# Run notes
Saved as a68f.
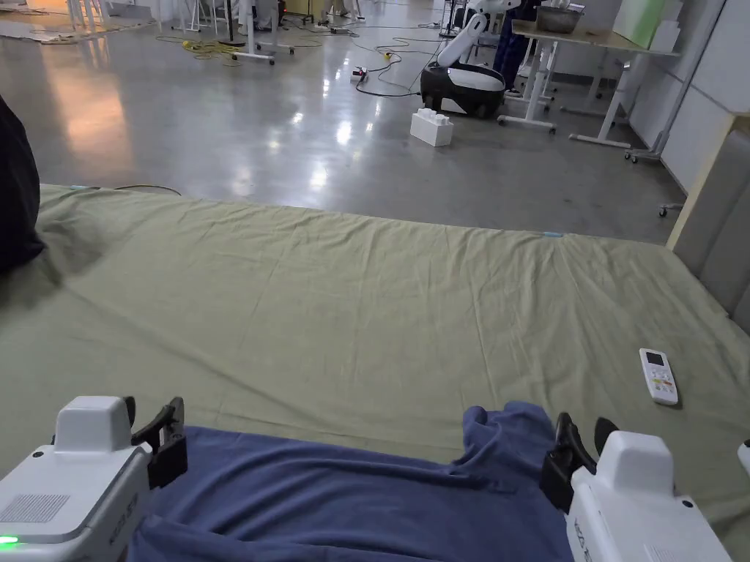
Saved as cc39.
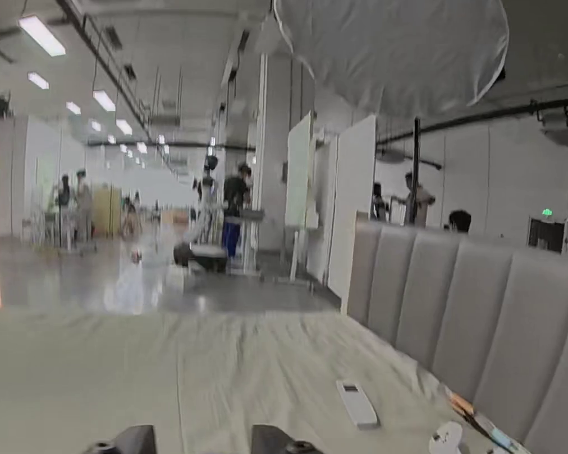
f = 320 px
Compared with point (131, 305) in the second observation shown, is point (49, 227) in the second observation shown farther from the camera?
Yes.
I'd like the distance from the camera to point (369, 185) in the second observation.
2.77m.
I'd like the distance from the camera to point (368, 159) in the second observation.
2.81m.
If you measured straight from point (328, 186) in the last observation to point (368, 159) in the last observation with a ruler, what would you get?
1.08m.
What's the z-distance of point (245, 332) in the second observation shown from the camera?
0.88m.
